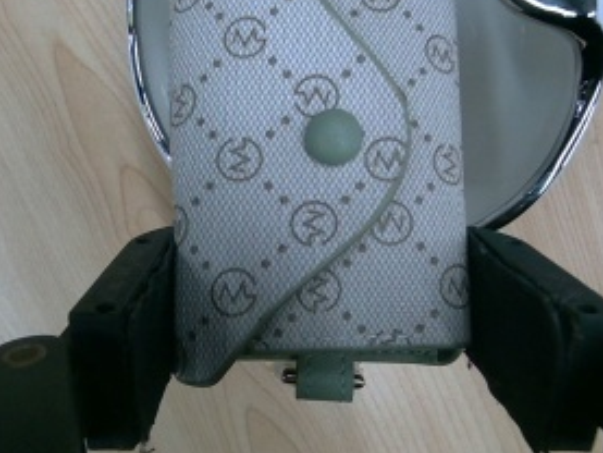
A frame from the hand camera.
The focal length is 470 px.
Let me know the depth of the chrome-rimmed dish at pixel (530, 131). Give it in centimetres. 12.9
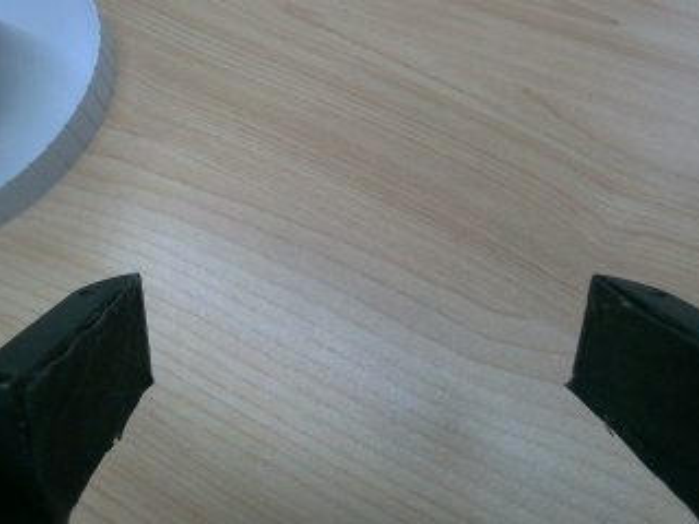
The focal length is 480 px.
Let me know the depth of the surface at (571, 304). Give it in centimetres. 16.8
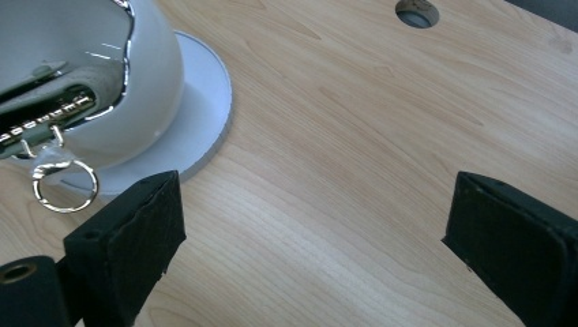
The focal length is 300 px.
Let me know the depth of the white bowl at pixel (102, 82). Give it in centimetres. 15.8
